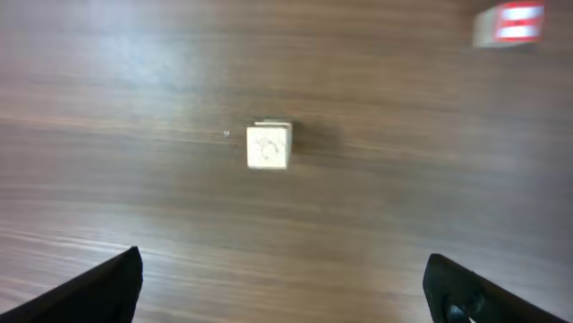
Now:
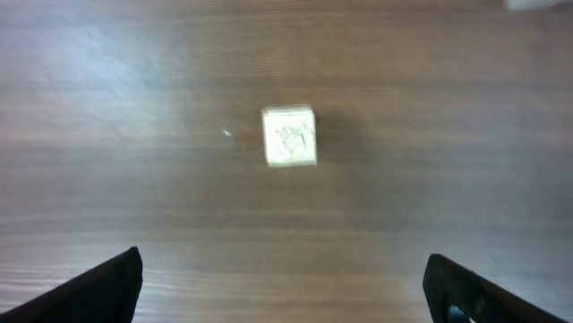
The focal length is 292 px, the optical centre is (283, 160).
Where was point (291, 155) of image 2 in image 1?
[266, 161]
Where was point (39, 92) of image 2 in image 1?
[77, 87]
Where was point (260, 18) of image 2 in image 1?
[261, 38]
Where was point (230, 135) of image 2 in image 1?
[229, 134]
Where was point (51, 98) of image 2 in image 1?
[86, 92]
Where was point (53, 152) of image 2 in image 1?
[84, 137]
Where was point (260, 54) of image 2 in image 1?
[259, 68]
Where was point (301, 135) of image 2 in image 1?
[275, 146]
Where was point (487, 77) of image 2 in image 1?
[456, 103]
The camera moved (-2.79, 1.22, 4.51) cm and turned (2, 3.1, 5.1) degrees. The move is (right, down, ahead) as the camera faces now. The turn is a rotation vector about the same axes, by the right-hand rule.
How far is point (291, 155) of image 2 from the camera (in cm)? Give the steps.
In image 1: (266, 161)
Lens distortion: small
With the camera's turn undone = (266, 161) rotated by (-2, -3.1, -5.1) degrees = (251, 173)
Disparity in x = 251 - 291 = -40 px
Pixels from centre = 251 - 283 = -32 px
Depth = (focal length * move right - pixels from centre * move ahead) / disparity = (292 * (-2.79) - (-32) * 4.51) / (-40) = (-814.68 - (-144.32)) / (-40) = -670.36 / (-40) = 16.8 cm
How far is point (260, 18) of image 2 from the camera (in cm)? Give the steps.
In image 1: (261, 38)
Lens distortion: small
With the camera's turn undone = (261, 38) rotated by (-2, -3.1, -5.1) degrees = (235, 52)
Disparity in y = 52 - 18 = 34 px
Pixels from centre = 52 - 160 = -108 px
Depth = (focal length * move down - pixels from centre * move ahead) / disparity = (292 * 1.22 - (-108) * 4.51) / 34 = (356.24 - (-487.08)) / 34 = 843.32 / 34 = 24.8 cm
